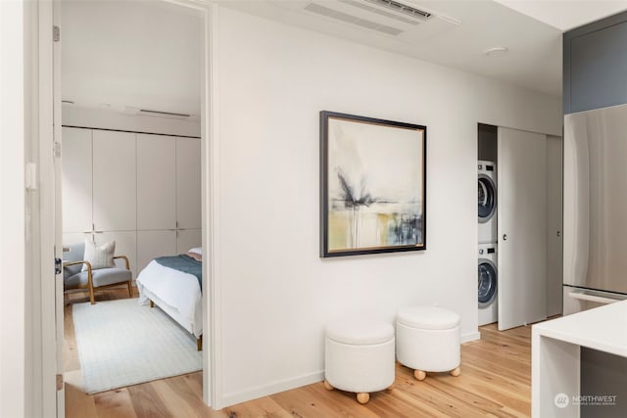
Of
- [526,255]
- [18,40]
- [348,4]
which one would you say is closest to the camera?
[18,40]

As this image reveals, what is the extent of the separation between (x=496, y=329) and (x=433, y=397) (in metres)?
1.77

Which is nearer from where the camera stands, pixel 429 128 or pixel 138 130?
pixel 429 128

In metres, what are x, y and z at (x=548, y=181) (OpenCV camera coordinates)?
(2.51, -0.29, 4.48)

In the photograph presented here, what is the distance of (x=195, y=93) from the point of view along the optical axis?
5160 mm

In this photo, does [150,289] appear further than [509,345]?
Yes

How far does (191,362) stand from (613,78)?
353 cm

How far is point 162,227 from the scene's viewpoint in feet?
21.5

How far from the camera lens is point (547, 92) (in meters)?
4.39

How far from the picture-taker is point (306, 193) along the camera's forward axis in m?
2.84

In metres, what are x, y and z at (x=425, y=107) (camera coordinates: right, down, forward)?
(0.93, -0.85, 3.46)

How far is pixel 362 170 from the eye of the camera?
307 cm

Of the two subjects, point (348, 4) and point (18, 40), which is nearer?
point (18, 40)

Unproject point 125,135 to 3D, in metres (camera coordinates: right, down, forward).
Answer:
(-2.80, -1.10, 6.23)

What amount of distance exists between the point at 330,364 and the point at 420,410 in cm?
60

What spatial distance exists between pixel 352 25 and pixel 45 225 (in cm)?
213

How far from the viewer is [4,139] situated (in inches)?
39.9

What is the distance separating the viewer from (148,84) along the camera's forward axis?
479 centimetres

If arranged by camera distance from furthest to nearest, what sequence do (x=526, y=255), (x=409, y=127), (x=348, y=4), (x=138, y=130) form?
(x=138, y=130)
(x=526, y=255)
(x=409, y=127)
(x=348, y=4)

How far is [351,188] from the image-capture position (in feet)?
9.86

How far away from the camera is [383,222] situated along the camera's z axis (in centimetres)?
318

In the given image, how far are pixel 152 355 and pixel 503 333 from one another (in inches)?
125

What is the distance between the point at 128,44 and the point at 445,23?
8.49 feet
